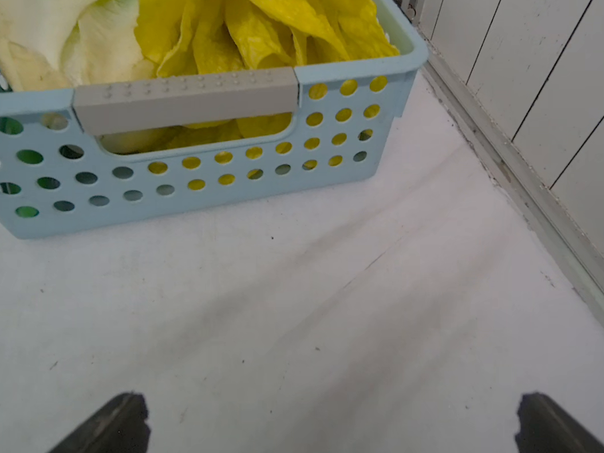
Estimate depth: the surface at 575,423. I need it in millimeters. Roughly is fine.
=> 79
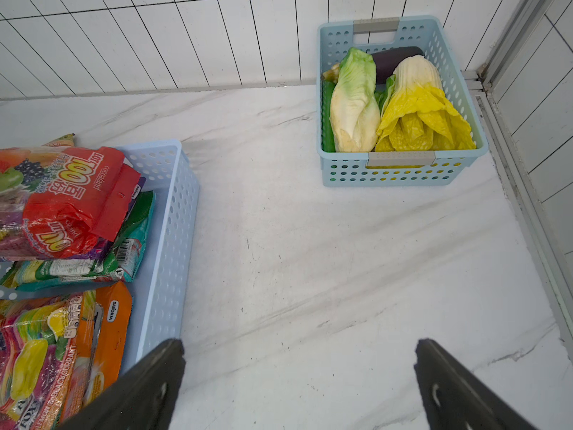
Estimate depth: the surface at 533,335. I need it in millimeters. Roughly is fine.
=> 264
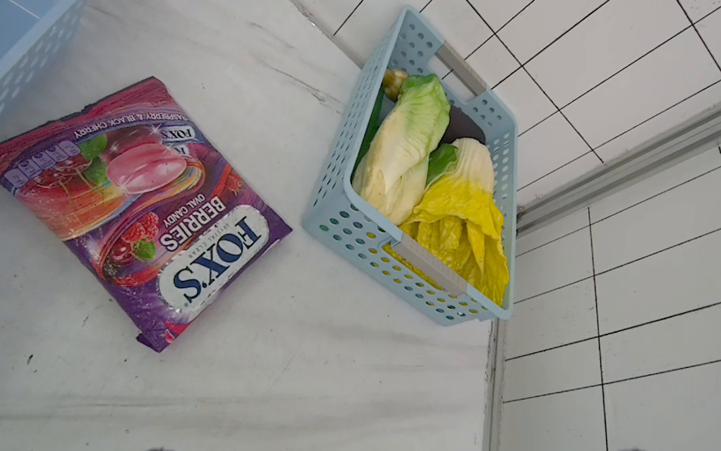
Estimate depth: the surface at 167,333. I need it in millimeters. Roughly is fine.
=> 299
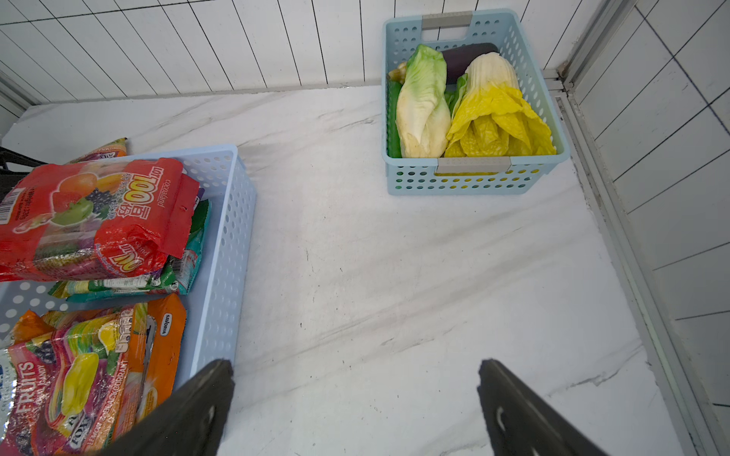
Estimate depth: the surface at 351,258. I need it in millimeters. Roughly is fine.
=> 343
